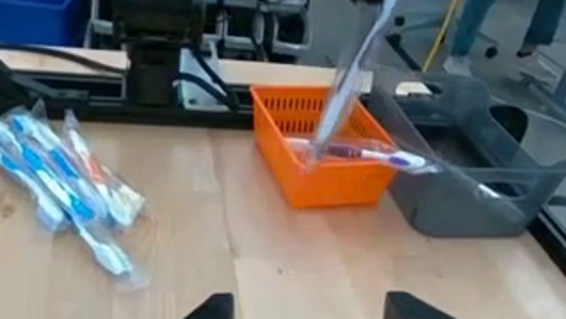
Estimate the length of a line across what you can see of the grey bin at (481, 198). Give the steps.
Actual size ~ 20.2 cm
Edge pixels: (375, 90), (526, 225)
Size in pixels = sqrt((526 - 375)**2 + (225 - 90)**2) = 203 px
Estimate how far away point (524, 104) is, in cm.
295.2
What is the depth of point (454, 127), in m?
0.672
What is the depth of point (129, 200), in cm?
47.8
